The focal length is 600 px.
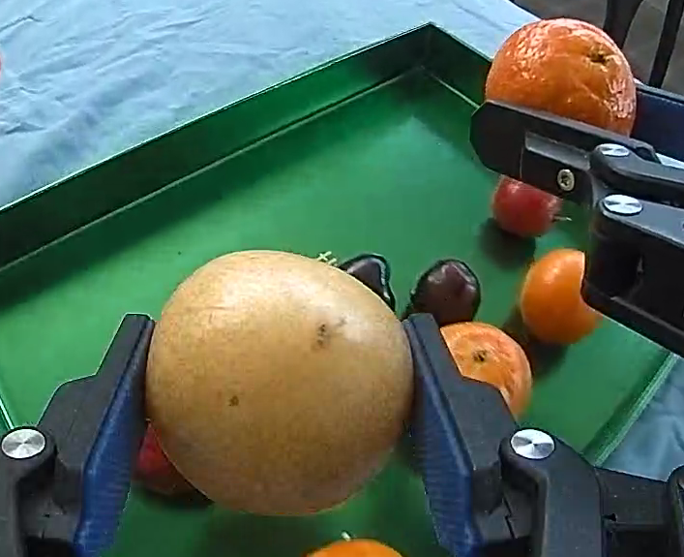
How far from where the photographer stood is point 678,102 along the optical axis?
0.149 metres

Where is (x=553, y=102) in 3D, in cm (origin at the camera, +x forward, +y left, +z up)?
(14.3, -5.6, 4.3)

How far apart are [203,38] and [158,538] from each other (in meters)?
0.294

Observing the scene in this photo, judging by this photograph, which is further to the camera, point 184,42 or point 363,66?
point 184,42

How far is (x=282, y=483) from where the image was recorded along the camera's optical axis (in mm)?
97

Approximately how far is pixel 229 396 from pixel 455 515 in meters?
0.040

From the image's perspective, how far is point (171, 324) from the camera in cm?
10.1

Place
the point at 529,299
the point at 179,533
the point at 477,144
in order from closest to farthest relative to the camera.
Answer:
the point at 477,144 < the point at 179,533 < the point at 529,299

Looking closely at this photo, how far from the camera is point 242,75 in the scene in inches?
12.90

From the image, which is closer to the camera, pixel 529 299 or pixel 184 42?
pixel 529 299

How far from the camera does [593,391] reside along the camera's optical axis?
234mm

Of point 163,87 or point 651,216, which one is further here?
point 163,87

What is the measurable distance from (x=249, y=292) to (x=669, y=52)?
143.2cm

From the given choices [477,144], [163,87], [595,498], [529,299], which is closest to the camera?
[595,498]

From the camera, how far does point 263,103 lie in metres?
0.281

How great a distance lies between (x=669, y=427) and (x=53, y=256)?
0.280m

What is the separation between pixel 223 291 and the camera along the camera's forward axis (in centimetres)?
10.1

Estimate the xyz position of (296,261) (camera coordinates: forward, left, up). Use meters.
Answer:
(0.108, 0.008, 0.003)

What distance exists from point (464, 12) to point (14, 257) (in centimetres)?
34.6

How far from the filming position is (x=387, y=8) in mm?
395

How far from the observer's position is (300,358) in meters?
0.094

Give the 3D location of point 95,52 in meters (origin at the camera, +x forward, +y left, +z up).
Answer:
(0.331, 0.155, 0.139)

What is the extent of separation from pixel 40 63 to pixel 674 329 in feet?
1.199
